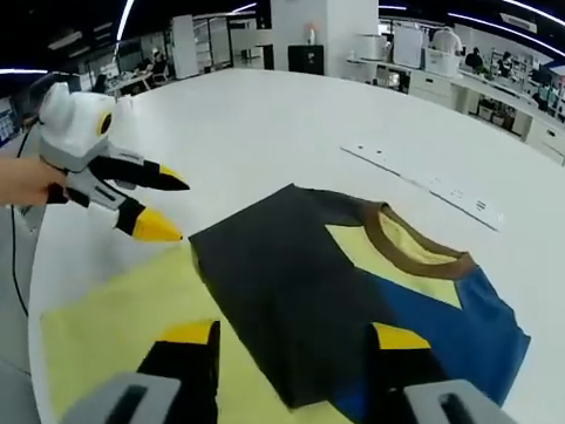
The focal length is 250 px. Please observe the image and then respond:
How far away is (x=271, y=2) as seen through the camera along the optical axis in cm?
233.8

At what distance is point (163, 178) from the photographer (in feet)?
0.823

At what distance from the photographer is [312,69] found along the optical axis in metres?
2.274

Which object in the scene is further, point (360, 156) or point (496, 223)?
point (360, 156)

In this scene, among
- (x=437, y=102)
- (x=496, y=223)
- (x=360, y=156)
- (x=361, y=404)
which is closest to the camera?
(x=361, y=404)

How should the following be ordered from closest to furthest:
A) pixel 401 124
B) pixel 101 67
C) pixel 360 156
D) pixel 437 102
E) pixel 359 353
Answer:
pixel 359 353
pixel 360 156
pixel 401 124
pixel 437 102
pixel 101 67

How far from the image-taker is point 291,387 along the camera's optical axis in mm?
142

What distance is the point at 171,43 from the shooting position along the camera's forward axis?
4466 mm

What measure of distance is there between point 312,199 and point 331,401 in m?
0.227

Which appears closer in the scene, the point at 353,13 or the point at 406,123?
the point at 406,123

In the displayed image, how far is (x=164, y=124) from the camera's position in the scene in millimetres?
638

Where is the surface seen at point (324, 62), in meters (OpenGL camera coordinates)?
(0.430, 1.572, -2.235)

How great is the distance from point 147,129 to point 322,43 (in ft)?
7.615

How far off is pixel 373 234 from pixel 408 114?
1.608ft

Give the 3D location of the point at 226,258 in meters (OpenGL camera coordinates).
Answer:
(-0.053, -0.044, -0.228)

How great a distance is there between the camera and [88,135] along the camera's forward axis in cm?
16.2

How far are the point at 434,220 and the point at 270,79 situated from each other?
98.6 centimetres

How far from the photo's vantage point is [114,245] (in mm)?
264

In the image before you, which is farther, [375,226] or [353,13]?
[353,13]

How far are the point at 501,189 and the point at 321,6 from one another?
2.694 meters

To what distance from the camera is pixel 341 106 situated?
2.029ft

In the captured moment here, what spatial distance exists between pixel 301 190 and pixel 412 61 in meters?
2.214

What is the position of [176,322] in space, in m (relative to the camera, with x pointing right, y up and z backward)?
(-0.089, -0.093, -0.180)
